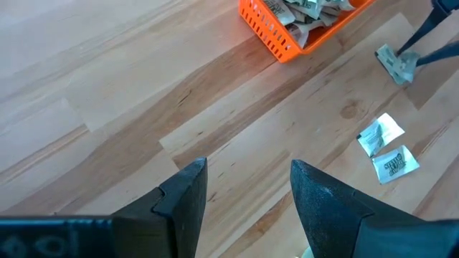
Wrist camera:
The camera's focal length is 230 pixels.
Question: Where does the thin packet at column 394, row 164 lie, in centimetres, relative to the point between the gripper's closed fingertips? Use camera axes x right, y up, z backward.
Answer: (20.9, -2.5, -19.8)

